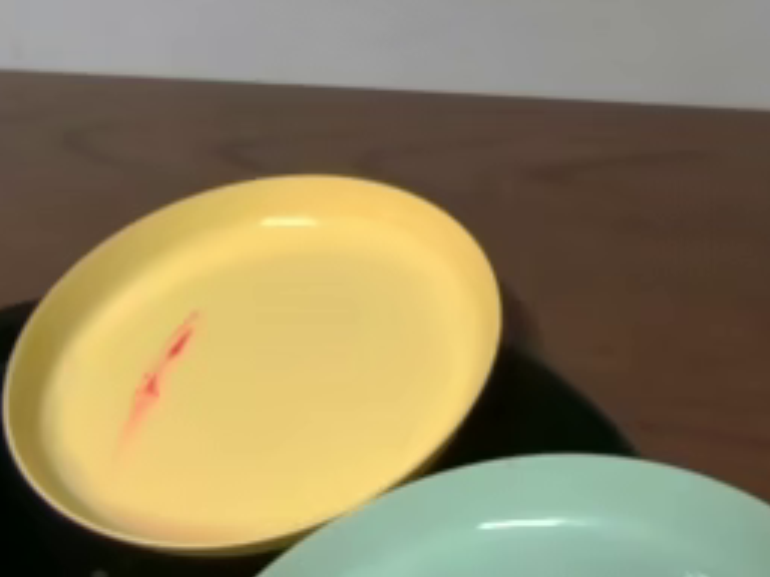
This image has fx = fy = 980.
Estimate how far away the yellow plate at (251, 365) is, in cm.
34.7
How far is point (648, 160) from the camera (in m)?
0.533
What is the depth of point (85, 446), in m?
0.344
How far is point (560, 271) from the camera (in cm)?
44.3
